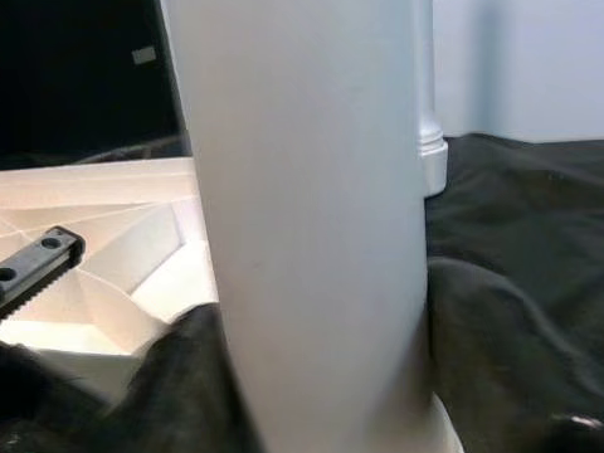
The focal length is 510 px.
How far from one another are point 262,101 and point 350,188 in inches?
0.64

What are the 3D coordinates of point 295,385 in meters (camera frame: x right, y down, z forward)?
(-0.001, 0.024, 0.076)

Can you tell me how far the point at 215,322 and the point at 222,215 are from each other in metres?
0.019

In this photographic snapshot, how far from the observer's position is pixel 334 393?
76 millimetres

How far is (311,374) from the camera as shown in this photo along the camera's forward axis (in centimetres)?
7.5

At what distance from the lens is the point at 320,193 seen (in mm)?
69

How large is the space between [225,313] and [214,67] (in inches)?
1.42

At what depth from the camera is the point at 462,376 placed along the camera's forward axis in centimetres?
7.4

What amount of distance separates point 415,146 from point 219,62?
0.101 feet

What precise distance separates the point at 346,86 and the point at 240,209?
0.022 meters

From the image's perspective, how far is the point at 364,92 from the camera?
0.222 ft

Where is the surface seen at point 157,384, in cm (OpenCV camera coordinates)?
(-2.0, 2.2, 6.9)

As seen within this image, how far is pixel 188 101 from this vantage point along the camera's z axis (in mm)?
73

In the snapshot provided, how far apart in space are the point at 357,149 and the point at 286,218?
0.044 feet

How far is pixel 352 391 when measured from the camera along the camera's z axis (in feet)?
0.251

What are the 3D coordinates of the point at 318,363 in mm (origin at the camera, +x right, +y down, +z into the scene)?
(2, 20, 74)

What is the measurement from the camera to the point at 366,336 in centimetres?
7.5

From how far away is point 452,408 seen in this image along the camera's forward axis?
0.253ft
